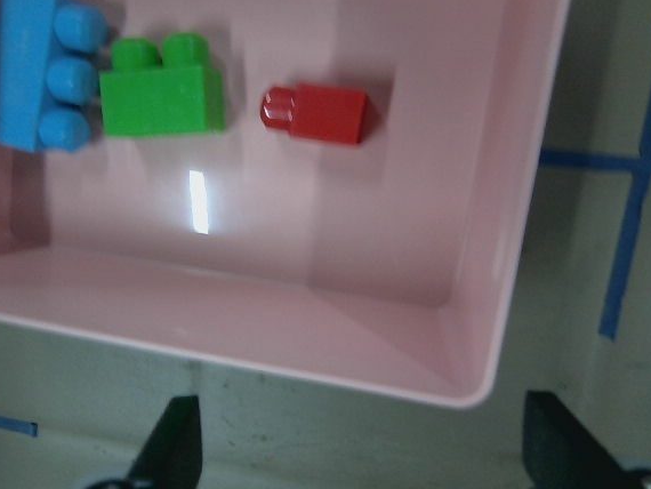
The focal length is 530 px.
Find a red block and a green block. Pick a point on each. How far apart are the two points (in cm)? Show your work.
Red block: pixel (319, 112), depth ≈ 29.1 cm
Green block: pixel (153, 97), depth ≈ 30.4 cm
Offset in the image plane ≈ 9.5 cm
Depth offset = 30.4 - 29.1 = 1.3 cm
Distance = √(offset in the image plane² + depth offset²) = √(9.5² + 1.3²) = 9.6 cm
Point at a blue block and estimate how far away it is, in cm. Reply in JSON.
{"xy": [41, 78], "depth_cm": 31.5}
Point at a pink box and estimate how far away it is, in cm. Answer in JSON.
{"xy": [252, 248], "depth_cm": 34.3}
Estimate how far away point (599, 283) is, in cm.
31.4
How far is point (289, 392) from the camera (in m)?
0.357
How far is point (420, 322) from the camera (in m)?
0.307
